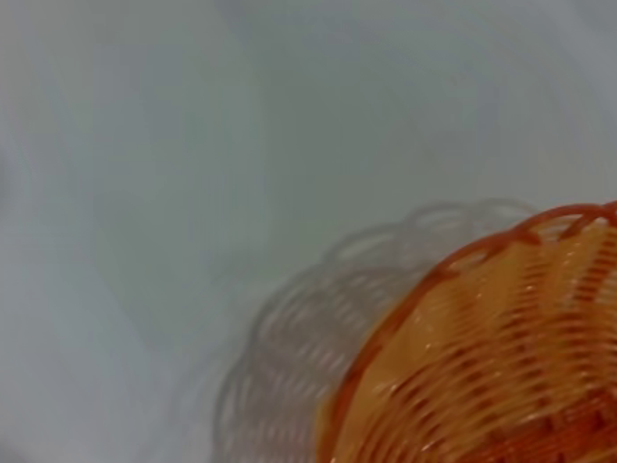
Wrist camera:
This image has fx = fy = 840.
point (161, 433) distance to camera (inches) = 9.5
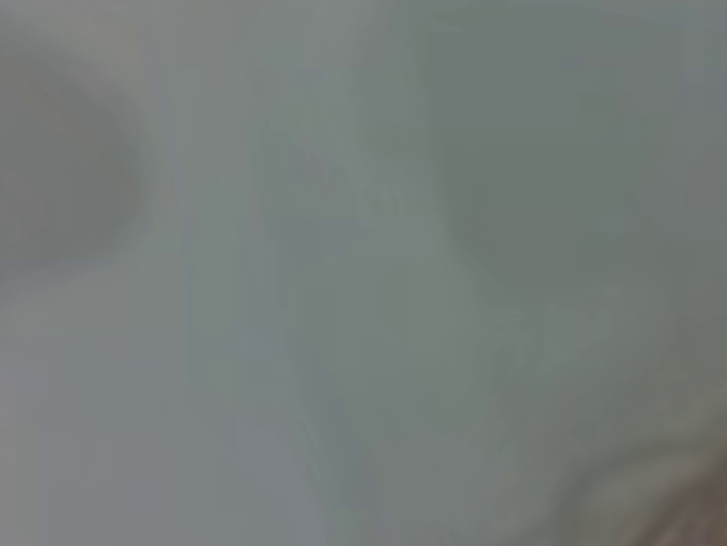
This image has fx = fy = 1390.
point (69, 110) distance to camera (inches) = 7.4
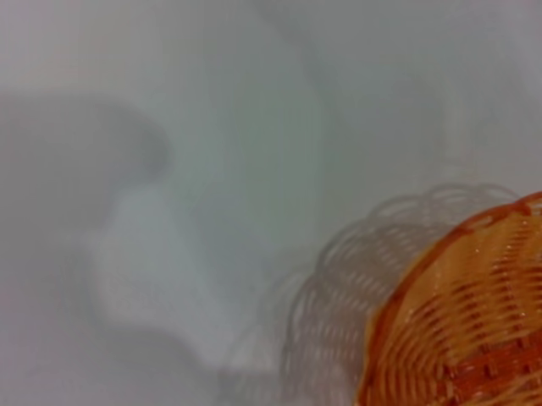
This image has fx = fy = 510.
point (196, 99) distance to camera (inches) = 8.6
